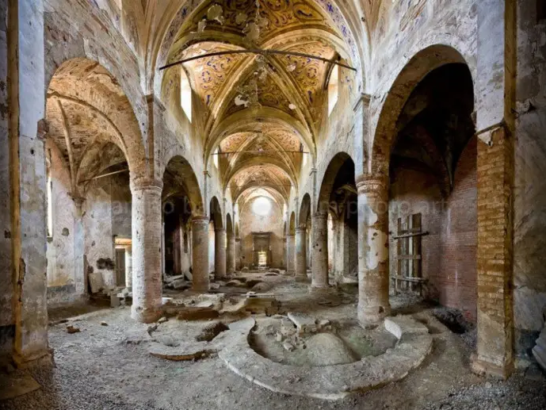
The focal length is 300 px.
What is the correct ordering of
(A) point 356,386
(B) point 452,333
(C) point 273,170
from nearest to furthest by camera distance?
(A) point 356,386 → (B) point 452,333 → (C) point 273,170

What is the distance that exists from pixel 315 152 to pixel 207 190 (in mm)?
5618

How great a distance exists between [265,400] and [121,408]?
1908 mm

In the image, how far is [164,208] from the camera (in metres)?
19.6

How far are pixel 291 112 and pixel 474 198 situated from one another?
9296 mm

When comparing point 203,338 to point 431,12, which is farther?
point 203,338

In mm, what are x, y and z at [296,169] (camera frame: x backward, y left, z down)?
(-21462, -1674, -2524)

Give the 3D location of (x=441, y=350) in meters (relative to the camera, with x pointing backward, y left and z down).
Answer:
(-5.42, -2.98, 2.59)

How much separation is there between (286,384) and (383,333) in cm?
366

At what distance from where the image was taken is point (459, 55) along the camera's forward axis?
5191 mm

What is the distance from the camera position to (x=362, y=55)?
806cm

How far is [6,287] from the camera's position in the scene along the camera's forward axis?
3625 millimetres

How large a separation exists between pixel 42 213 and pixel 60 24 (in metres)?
3.13

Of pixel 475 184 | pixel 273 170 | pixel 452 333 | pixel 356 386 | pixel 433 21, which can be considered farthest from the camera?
pixel 273 170

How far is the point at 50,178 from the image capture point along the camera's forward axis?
40.0 feet

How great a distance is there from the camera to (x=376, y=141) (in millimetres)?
7699

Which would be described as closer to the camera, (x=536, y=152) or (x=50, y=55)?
(x=536, y=152)

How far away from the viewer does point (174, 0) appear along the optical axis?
767cm

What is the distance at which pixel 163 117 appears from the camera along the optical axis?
9.03 metres

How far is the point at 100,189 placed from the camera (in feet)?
47.0

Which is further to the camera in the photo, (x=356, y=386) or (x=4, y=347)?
(x=356, y=386)

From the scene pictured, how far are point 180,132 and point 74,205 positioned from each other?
6369 millimetres

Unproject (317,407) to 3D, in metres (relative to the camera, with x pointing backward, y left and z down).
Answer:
(-4.06, -0.59, 2.70)
